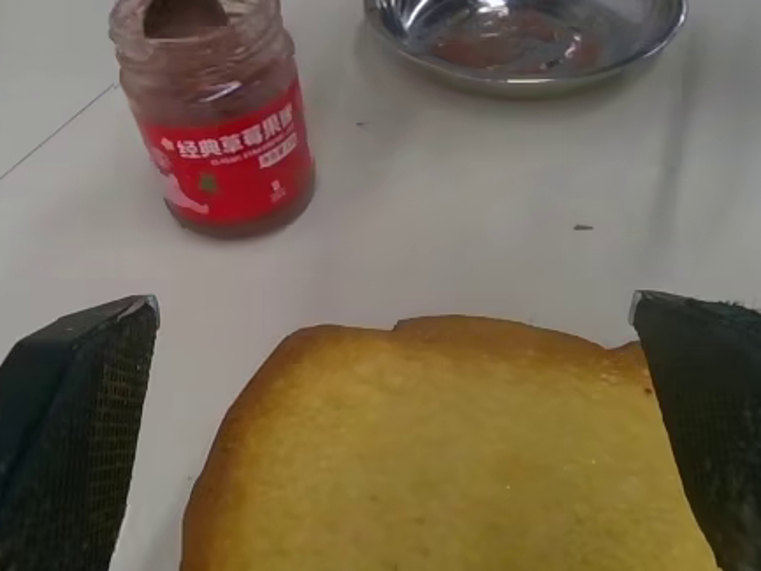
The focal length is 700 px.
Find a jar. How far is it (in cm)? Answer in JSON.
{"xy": [217, 102], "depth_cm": 21.4}
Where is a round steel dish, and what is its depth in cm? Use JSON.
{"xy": [517, 9], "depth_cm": 34.0}
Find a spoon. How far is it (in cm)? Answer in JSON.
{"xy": [185, 9], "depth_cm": 21.2}
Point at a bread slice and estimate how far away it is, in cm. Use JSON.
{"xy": [434, 496], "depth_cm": 16.1}
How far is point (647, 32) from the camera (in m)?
0.301
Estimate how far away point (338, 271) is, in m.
0.247
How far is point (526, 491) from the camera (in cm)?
15.7
